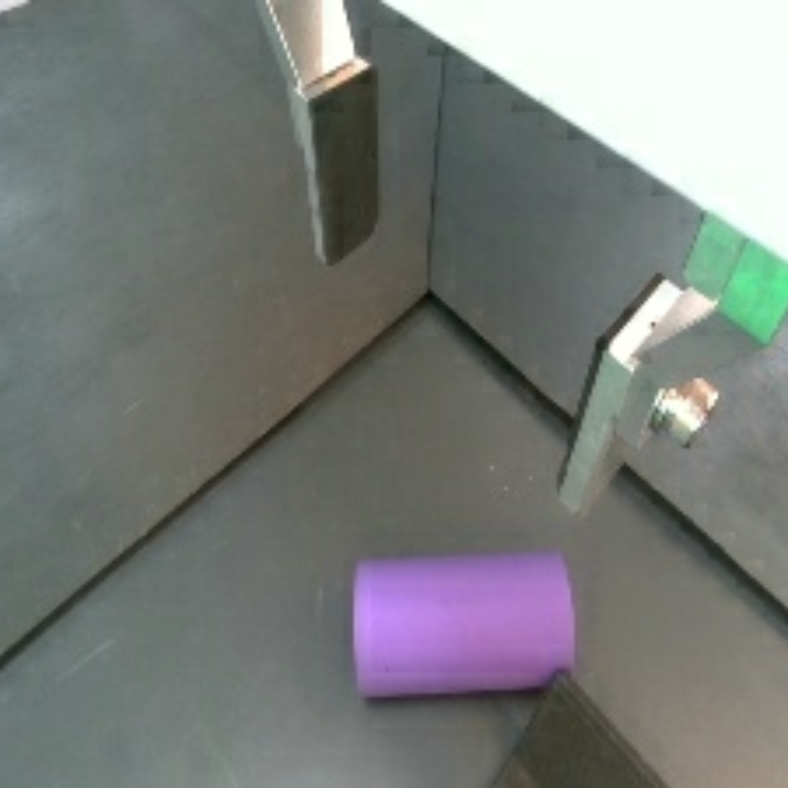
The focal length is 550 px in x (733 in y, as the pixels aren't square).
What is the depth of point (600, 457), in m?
0.122
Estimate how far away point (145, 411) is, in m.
0.310
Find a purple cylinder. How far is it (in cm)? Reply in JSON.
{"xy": [502, 621], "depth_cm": 24.8}
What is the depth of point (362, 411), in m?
0.365
